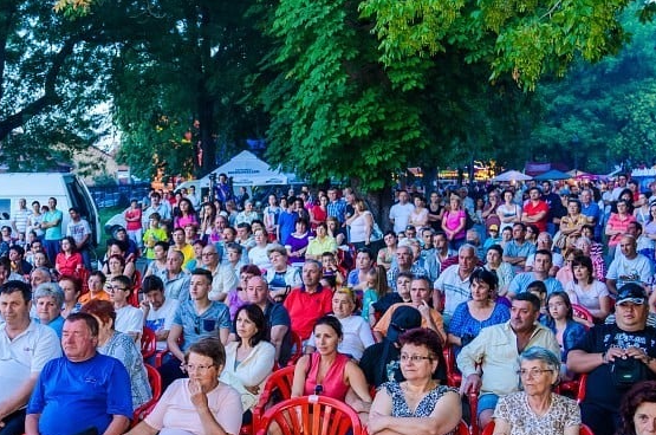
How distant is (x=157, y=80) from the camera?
69.9 feet

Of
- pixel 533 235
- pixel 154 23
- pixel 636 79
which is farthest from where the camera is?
pixel 636 79

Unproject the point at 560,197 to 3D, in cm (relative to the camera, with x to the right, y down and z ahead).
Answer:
(441, -35, 1540)

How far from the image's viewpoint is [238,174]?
2065 centimetres

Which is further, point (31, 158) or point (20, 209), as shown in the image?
point (31, 158)

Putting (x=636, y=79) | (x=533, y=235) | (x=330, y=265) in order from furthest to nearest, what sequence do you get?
(x=636, y=79) → (x=533, y=235) → (x=330, y=265)

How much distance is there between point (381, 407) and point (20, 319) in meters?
2.48

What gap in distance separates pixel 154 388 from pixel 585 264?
3.99m

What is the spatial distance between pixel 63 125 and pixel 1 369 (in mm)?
18866

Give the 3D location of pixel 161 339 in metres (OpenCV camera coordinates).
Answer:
(-1.43, 1.05, 6.62)

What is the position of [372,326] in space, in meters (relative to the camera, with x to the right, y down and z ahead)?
(0.40, 0.99, 7.07)

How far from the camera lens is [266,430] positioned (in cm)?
432

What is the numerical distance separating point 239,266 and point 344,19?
579 cm

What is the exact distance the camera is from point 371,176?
1395 centimetres

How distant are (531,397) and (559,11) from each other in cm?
411

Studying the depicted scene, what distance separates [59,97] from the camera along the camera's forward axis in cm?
2138

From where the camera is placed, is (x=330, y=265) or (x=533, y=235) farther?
(x=533, y=235)

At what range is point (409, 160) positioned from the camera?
14195 millimetres

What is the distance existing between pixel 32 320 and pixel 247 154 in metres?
16.1

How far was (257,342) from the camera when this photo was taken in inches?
210

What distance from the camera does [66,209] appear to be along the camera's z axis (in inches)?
566

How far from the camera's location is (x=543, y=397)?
387 cm

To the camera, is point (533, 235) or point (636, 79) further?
point (636, 79)
